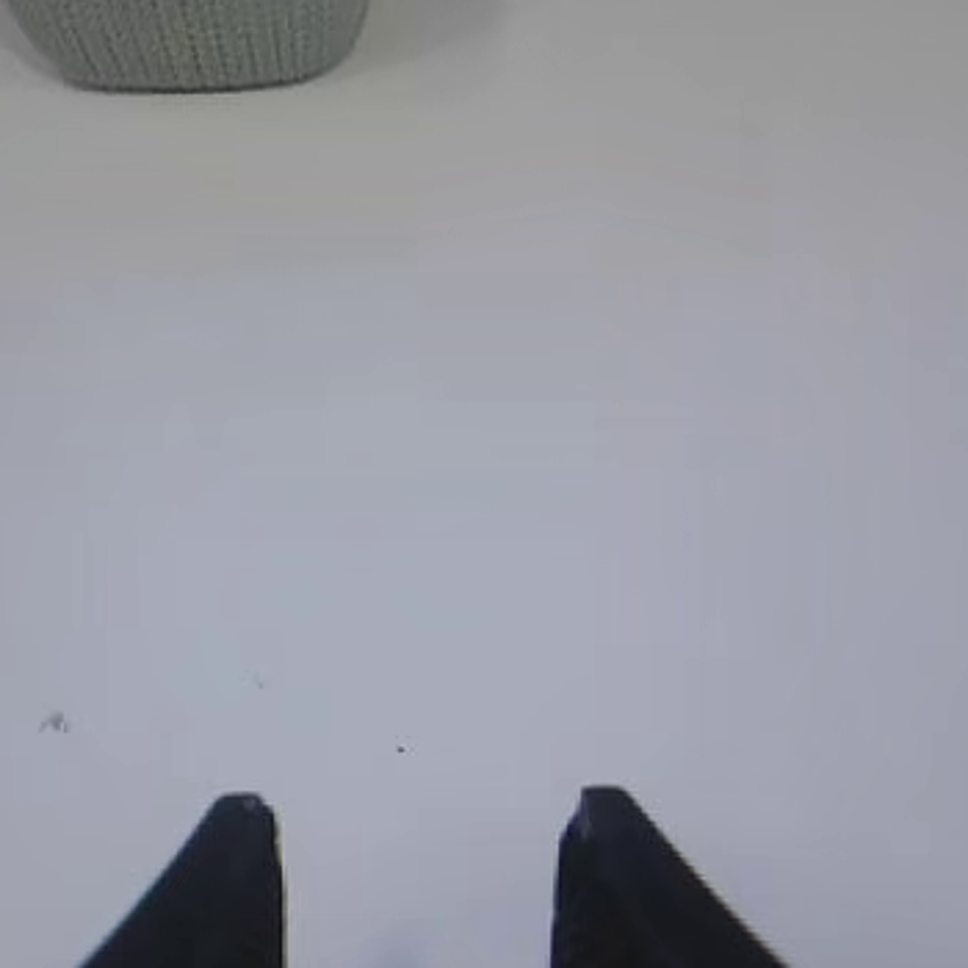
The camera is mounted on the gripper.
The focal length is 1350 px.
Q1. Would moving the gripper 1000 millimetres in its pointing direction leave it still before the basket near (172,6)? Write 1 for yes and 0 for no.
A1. 0

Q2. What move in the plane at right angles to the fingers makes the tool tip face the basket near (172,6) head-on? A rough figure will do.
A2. 76 millimetres to the left, 48 millimetres up

